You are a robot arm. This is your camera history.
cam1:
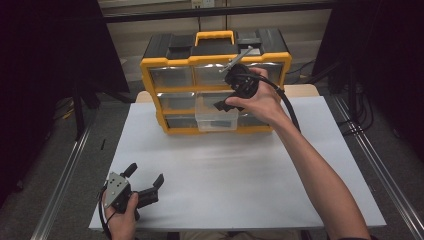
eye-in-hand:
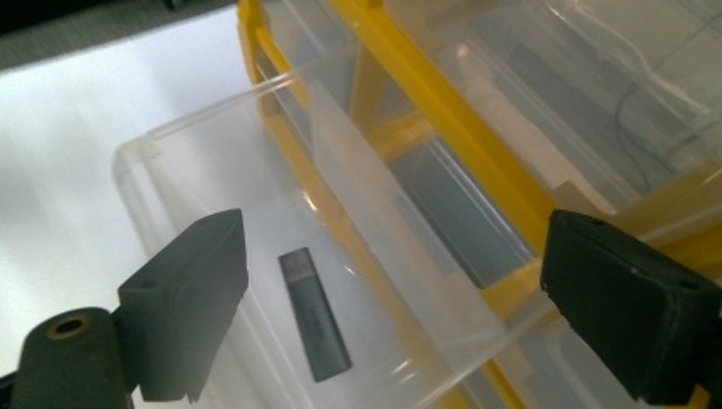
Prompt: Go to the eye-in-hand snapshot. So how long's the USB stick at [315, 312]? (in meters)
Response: 0.061 m

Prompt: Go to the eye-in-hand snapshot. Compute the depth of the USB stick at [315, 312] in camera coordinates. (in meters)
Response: 0.176 m

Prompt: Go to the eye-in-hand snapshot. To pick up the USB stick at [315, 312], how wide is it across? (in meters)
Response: 0.016 m

